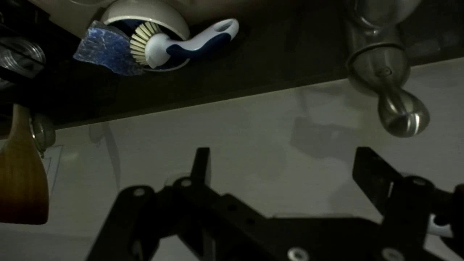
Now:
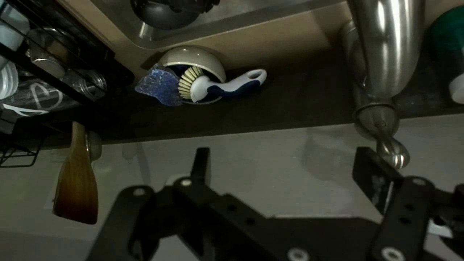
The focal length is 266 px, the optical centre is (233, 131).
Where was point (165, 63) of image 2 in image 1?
[106, 20]
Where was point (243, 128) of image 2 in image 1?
[218, 95]
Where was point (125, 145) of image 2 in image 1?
[92, 127]
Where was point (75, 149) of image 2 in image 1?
[14, 137]
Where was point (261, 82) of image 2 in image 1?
[232, 35]
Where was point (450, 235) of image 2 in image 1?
on the gripper
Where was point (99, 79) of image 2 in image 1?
[34, 49]
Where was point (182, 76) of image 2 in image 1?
[133, 36]
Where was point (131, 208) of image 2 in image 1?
on the gripper
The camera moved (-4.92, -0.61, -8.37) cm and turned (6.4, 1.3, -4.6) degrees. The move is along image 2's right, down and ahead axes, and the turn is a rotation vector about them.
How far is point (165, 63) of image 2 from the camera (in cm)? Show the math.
Match in image 1: (106, 20)
Lens distortion: small
With the camera's turn undone = (106, 20) rotated by (-6.4, -1.3, 4.6) degrees = (112, 43)
Shift in x = 112 - 165 = -53 px
Pixels from centre = 112 - 233 = -121 px
Depth = (focal length × move right - pixels from centre × move ahead) / shift = (266 × (-4.92) - (-121) × (-8.37)) / (-53) = (-1308.72 - 1012.77) / (-53) = -2321.49 / (-53) = 43.8 cm
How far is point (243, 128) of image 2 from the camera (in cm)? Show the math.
Match in image 1: (218, 95)
Lens distortion: small
With the camera's turn undone = (218, 95) rotated by (-6.4, -1.3, 4.6) degrees = (214, 124)
Shift in x = 214 - 243 = -29 px
Pixels from centre = 214 - 233 = -19 px
Depth = (focal length × move right - pixels from centre × move ahead) / shift = (266 × (-4.92) - (-19) × (-8.37)) / (-29) = (-1308.72 - 159.03) / (-29) = -1467.75 / (-29) = 50.6 cm
